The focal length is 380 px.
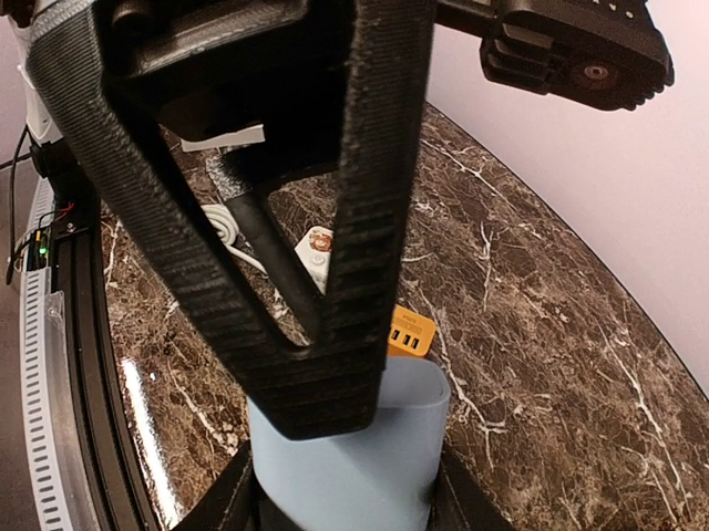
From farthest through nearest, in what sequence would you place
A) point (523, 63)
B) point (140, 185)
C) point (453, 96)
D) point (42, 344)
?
point (453, 96), point (42, 344), point (523, 63), point (140, 185)

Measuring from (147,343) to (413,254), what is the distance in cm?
34.6

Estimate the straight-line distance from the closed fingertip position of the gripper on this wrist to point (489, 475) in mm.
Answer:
311

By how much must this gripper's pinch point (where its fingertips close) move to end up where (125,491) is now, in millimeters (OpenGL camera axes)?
(-202, -157, -175)

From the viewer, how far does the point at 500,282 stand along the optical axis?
485 mm

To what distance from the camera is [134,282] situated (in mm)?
417

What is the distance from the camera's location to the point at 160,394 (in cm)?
33.8

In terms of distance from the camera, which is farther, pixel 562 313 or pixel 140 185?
pixel 562 313

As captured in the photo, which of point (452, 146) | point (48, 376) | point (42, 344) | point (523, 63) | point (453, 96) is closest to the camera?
point (523, 63)

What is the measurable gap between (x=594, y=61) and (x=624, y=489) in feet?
1.534

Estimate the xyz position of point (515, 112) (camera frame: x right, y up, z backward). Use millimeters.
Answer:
(331, 297, -641)

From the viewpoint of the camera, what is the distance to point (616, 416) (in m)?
0.365

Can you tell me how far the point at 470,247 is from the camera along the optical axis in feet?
1.710

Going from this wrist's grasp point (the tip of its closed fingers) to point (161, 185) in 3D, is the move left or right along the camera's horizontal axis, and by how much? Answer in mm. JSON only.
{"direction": "left", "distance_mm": 27}

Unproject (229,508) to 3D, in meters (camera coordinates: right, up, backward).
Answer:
(-0.022, -0.046, -0.061)

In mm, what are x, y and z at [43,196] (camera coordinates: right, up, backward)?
(-504, 118, -493)

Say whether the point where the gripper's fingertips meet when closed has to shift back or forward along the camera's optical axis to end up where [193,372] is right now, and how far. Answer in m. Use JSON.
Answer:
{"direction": "forward", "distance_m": 0.265}

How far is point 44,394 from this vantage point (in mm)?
306

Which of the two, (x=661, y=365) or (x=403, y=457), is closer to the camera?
(x=403, y=457)

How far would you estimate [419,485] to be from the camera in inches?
2.75

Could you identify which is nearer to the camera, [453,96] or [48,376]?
[48,376]

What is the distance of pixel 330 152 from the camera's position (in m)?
0.113

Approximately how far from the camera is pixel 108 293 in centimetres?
40.2

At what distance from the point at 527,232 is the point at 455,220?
0.126 meters

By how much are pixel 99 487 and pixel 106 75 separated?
14.88 inches

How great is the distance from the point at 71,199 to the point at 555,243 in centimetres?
76.7

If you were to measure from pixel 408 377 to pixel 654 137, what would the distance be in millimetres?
605
